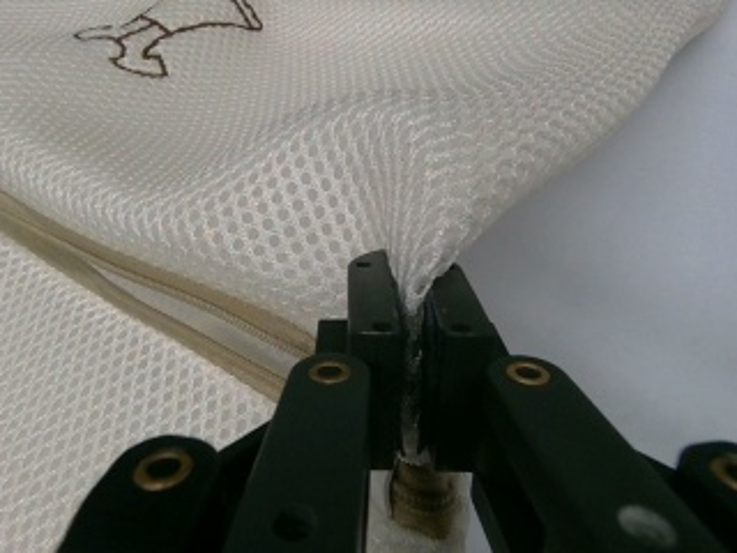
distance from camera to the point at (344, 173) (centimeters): 11.5
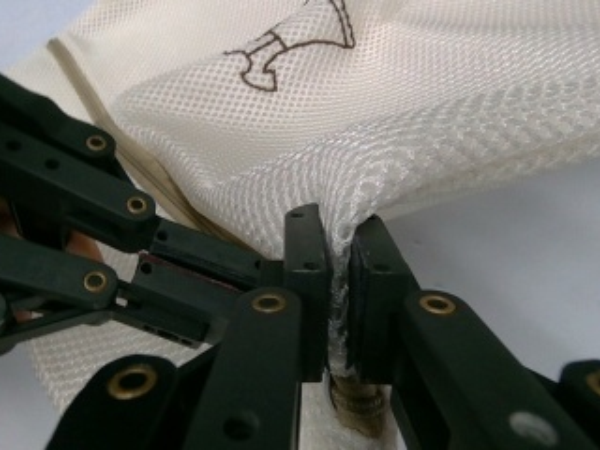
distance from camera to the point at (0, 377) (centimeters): 20.9
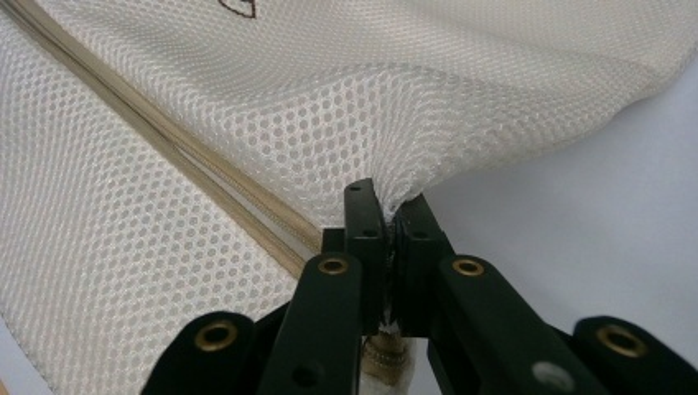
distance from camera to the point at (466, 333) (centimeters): 5.8
